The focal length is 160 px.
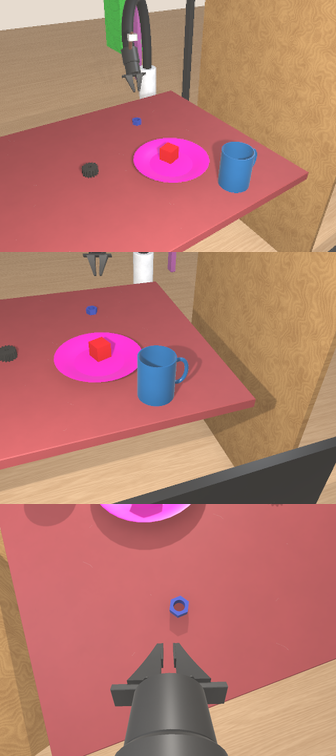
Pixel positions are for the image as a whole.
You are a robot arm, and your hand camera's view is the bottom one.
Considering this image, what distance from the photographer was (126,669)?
0.288 m

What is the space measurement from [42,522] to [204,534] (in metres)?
0.341

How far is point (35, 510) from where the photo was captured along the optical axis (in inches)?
13.69

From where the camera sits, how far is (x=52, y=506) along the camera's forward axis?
34.7 cm

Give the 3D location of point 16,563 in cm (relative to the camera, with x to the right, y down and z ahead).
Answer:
(-30.9, -13.7, 33.0)

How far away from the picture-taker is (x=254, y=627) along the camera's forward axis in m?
0.289

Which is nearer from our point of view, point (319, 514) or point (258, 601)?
point (258, 601)

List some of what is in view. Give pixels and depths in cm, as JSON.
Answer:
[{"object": "nut", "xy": [179, 601], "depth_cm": 29.3}]

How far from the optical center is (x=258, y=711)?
829 millimetres

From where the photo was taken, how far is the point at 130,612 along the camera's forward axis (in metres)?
0.304

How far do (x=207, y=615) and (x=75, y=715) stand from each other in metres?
0.291

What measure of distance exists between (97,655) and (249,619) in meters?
0.284

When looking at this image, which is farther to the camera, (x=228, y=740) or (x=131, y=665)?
(x=228, y=740)

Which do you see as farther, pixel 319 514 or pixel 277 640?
pixel 319 514

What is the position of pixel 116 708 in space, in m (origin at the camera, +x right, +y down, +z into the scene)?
(-0.089, 0.135, 0.279)

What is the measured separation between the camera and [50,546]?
0.333 m

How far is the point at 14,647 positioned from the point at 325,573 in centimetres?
77.5

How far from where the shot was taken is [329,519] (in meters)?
0.315
